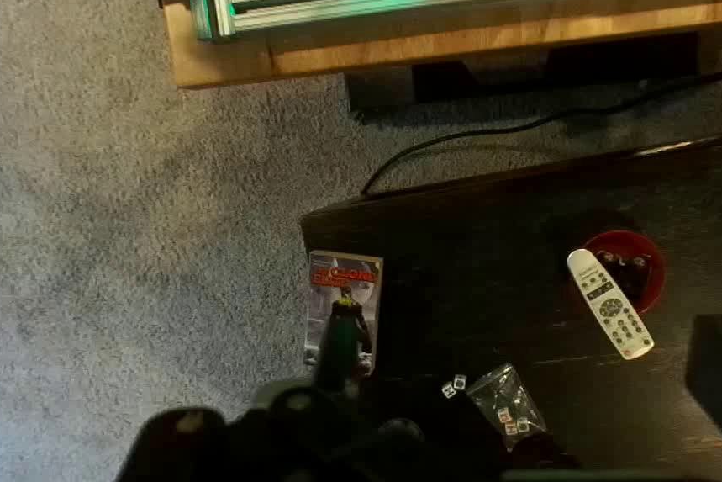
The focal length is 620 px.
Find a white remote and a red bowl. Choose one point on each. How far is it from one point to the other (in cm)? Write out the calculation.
White remote: pixel (611, 304), depth: about 78.1 cm
Red bowl: pixel (653, 278), depth: about 79.2 cm
Difference in the image plane: about 6.6 cm
Depth difference = 79.2 - 78.1 = 1.1 cm
Total distance = sqrt(difference in the image plane^2 + depth difference^2) = sqrt(6.6^2 + 1.1^2) = 6.7 cm
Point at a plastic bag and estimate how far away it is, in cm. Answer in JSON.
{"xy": [508, 403], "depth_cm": 92.0}
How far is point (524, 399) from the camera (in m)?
0.915
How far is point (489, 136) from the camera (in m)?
1.249
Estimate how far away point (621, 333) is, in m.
0.785
